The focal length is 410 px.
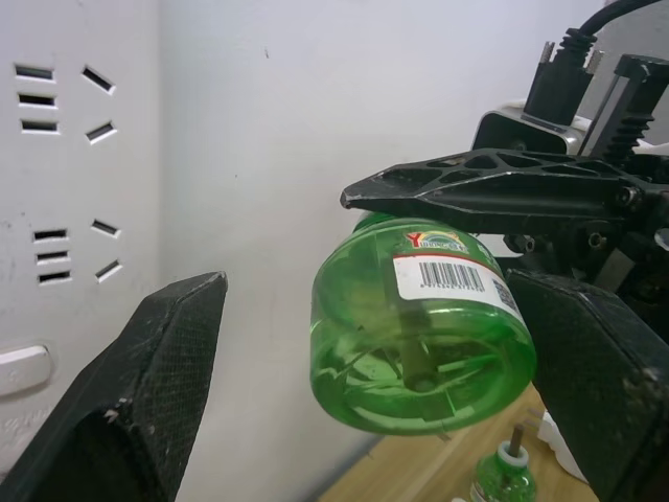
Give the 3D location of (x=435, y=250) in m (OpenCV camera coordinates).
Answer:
(0.020, 0.000, 0.085)

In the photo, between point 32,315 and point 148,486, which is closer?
point 148,486

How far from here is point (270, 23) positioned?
0.210m

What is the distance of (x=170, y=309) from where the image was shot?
73mm

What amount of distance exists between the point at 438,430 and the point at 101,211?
0.127 metres

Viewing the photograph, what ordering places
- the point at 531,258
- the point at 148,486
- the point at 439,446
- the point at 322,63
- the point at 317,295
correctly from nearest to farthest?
1. the point at 148,486
2. the point at 317,295
3. the point at 531,258
4. the point at 322,63
5. the point at 439,446

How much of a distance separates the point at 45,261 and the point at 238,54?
13.0 cm

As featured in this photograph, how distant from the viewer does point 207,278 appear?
9.8 centimetres

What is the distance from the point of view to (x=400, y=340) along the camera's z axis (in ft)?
0.247

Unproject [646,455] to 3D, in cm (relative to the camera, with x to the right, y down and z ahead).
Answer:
(4.6, 3.0, 6.0)

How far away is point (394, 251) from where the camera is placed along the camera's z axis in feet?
0.281

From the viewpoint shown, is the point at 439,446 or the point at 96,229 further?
the point at 439,446

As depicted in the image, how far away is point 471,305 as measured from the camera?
0.245 feet

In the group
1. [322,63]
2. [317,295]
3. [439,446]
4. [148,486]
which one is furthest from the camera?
[439,446]

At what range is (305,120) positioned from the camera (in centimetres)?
24.6

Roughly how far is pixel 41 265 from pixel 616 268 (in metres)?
0.176

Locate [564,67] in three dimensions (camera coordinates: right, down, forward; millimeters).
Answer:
(80, -64, 143)

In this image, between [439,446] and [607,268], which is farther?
[439,446]

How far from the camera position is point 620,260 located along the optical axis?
0.377 feet

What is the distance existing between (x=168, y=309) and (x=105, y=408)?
0.82 inches

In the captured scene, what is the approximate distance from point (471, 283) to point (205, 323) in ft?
0.177

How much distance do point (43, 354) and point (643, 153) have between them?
0.202 meters

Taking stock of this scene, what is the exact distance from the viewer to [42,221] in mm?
130
